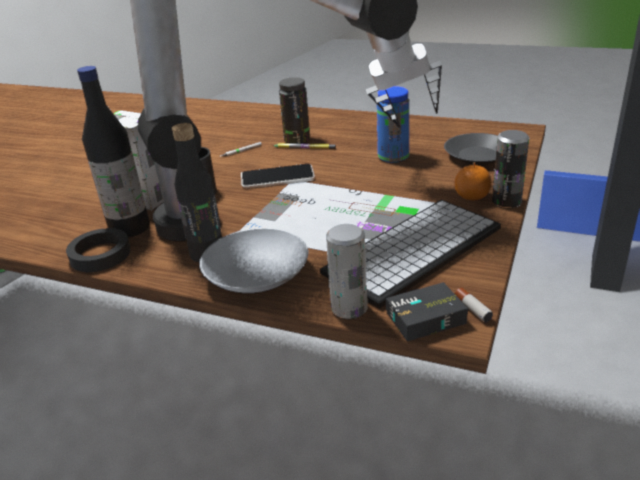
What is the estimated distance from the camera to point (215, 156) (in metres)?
1.416

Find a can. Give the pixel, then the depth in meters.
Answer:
(510, 168), 1.083 meters

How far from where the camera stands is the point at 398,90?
1269 mm

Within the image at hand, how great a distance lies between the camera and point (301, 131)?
141.6 cm

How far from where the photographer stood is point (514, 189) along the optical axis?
1104 mm

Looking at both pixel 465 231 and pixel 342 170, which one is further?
pixel 342 170

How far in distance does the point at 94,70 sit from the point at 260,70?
404.3cm

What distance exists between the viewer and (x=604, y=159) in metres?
3.257

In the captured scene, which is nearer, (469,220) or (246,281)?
(246,281)

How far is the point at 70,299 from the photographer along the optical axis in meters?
2.532

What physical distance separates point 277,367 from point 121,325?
0.668 metres

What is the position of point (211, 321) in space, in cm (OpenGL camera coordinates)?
(-40.9, -30.8, -234.9)

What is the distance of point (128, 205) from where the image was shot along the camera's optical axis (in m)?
1.107

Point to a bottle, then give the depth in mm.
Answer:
(111, 160), 1056 mm

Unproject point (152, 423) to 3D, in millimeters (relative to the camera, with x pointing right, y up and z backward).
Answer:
(-523, -573, -1944)

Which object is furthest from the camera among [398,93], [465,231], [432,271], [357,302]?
[398,93]

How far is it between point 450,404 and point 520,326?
0.462 m

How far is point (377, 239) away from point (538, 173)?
2390 millimetres

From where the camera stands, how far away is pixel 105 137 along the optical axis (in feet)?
3.404
